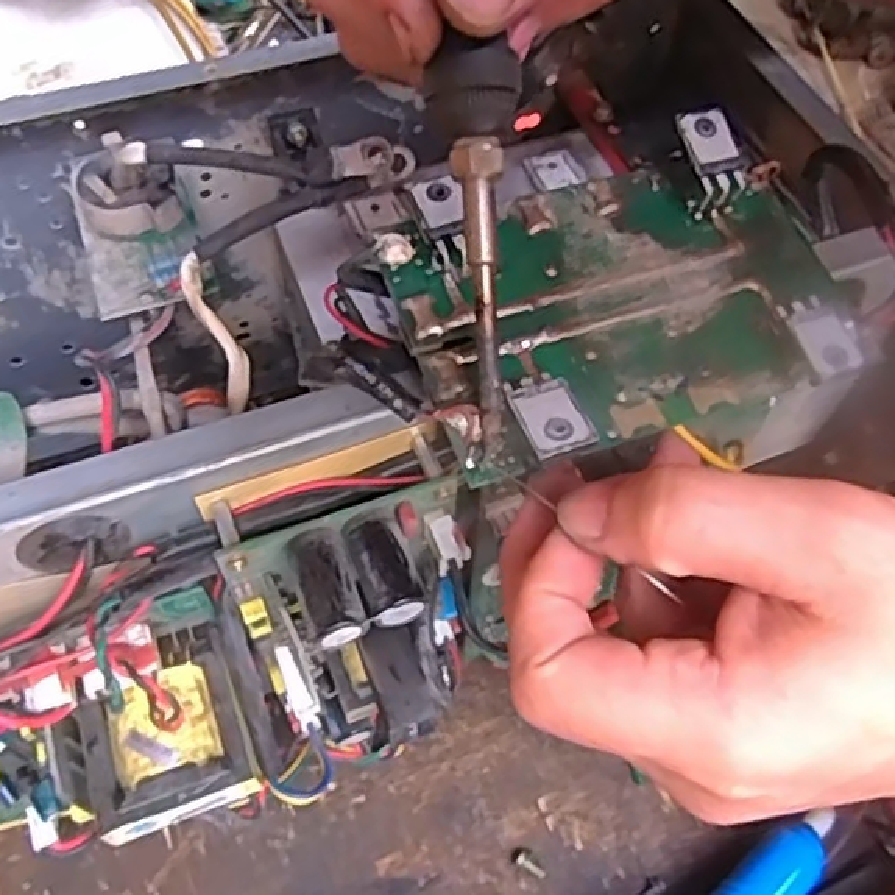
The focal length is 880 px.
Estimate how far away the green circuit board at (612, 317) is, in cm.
24.8
